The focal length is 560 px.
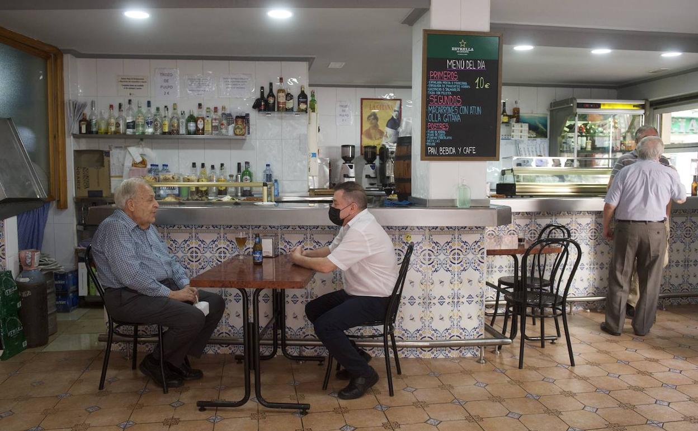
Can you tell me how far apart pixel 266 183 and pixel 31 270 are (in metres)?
1.94

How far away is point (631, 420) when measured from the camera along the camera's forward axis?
3062 millimetres

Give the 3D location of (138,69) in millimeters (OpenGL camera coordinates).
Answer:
(-2321, 1616, -6207)

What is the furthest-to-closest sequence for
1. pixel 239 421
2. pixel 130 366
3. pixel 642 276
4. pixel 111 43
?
pixel 111 43 → pixel 642 276 → pixel 130 366 → pixel 239 421

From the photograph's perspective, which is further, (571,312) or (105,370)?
(571,312)

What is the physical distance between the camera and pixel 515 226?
5.23 m

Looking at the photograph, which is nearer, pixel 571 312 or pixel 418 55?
pixel 418 55

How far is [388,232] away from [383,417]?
1.34 metres

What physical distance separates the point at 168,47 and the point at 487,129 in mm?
3511

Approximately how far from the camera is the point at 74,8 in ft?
13.7

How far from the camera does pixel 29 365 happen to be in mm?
3914

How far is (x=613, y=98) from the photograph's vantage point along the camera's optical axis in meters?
8.57

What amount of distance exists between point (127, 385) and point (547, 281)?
125 inches

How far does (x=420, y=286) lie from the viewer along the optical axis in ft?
13.2

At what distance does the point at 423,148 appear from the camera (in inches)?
162

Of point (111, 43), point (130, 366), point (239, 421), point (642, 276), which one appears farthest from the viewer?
point (111, 43)

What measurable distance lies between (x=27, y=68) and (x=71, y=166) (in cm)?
112

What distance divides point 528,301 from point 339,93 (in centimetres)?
515

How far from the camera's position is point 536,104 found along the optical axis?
8.45m

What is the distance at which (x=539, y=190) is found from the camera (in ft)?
18.2

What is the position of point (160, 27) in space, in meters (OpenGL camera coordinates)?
(-1.67, 1.67, -4.97)

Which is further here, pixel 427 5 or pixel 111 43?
pixel 111 43

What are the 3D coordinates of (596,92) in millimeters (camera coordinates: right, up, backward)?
(3748, 1868, -8508)
